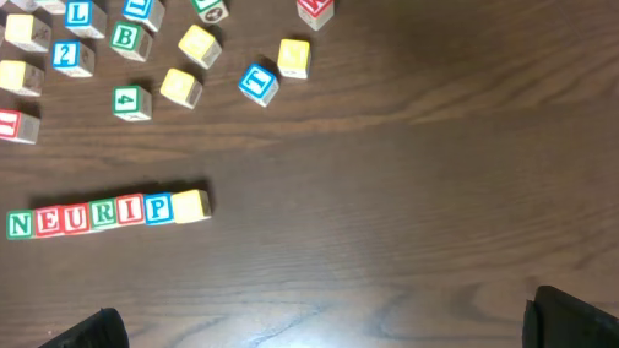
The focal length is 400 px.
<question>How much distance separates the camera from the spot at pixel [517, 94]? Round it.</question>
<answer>Roughly 43 centimetres.</answer>
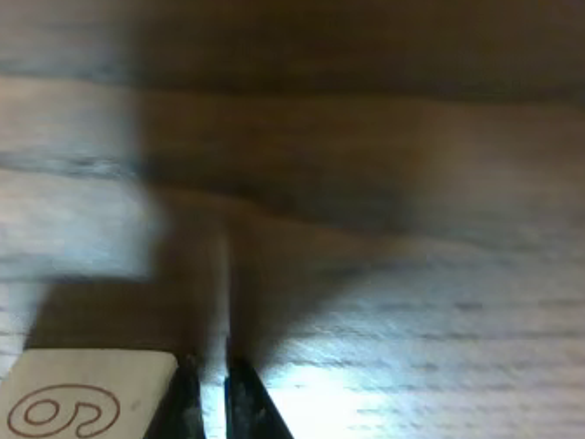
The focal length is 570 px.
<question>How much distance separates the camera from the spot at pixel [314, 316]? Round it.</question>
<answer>Roughly 10 centimetres.</answer>
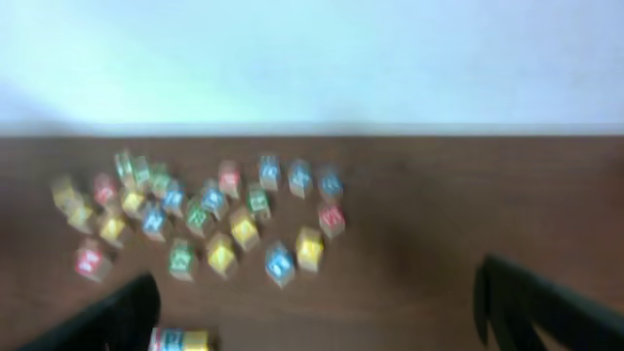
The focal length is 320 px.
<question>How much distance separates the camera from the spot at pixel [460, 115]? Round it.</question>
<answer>Roughly 59 centimetres.</answer>
